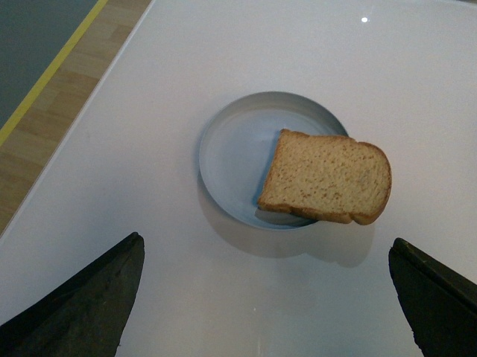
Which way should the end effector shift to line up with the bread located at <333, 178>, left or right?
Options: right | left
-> right
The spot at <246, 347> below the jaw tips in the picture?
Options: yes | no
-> yes
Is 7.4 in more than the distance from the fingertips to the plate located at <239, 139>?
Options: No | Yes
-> No
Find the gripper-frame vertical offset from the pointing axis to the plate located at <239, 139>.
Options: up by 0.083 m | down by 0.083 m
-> down by 0.083 m
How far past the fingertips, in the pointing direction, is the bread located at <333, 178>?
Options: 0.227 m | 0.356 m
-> 0.227 m
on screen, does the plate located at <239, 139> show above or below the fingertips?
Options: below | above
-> above
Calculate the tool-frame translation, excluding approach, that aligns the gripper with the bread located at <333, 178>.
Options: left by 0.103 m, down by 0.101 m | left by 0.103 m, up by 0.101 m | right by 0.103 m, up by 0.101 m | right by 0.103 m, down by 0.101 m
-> right by 0.103 m, down by 0.101 m
